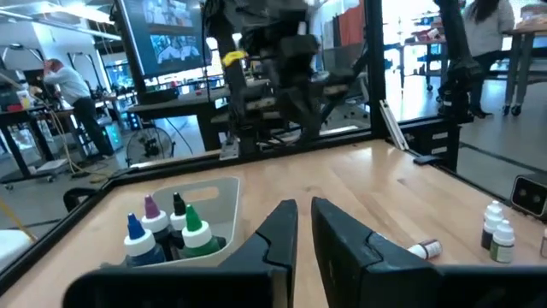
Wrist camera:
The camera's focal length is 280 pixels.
Q: Should someone who says the white cap seen at (141, 245) appears left of the gripper in the wrist camera view be corrected?
A: No
Q: Does the small bottle seen at (502, 247) fall inside the right half of the frame?
A: Yes
Q: Which way, left or right in the image, would the small bottle seen at (502, 247) be shoved if the white cap seen at (141, 245) were pushed straight into it?
A: Right
